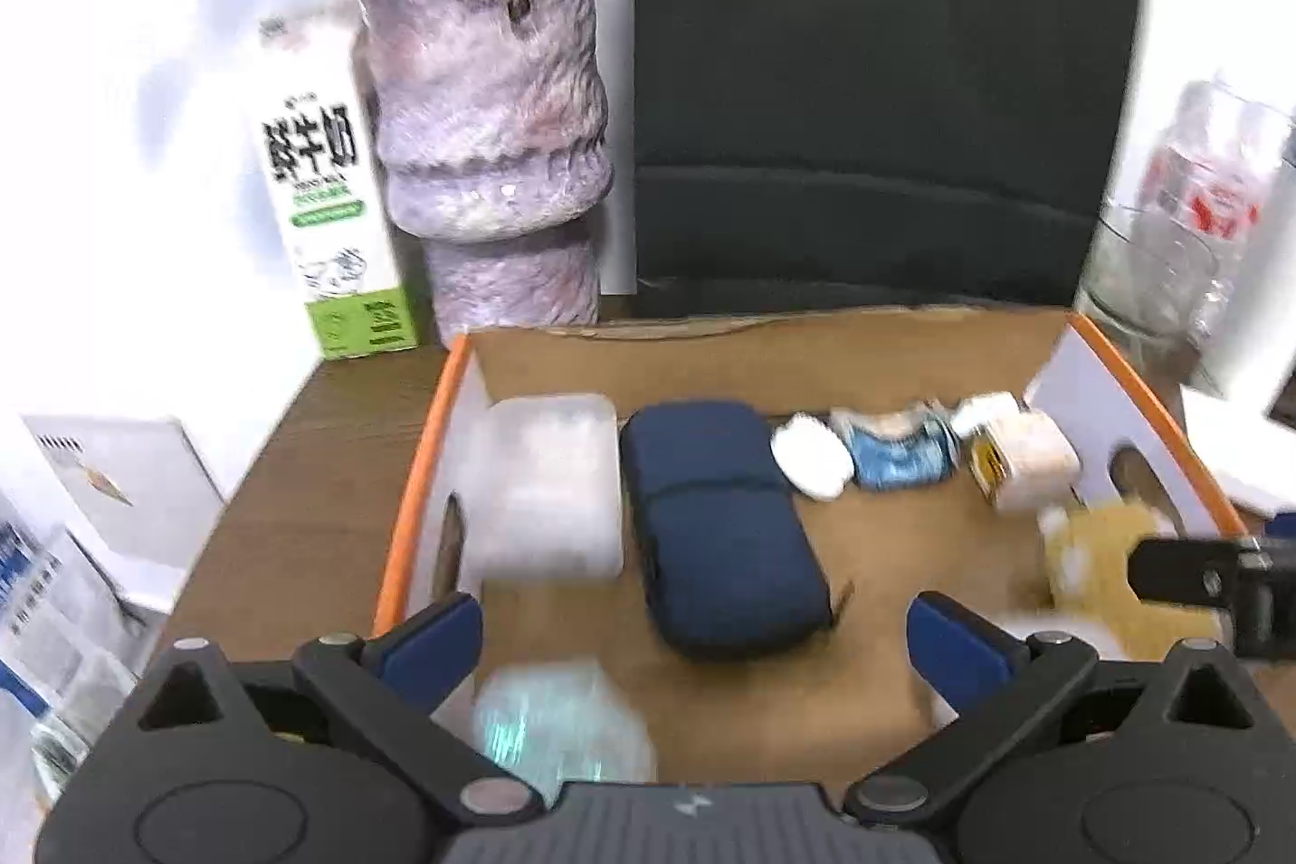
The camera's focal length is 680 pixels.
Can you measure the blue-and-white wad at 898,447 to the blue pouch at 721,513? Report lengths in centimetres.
Looks like 10.6 centimetres.
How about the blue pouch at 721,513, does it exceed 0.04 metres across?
yes
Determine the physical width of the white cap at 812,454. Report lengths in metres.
Close to 0.042 metres.
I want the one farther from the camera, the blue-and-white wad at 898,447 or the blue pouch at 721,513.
The blue-and-white wad sits farther back.
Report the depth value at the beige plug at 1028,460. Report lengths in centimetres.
It's 29.6 centimetres away.
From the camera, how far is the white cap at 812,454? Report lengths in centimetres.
Somewhere near 31.1 centimetres.
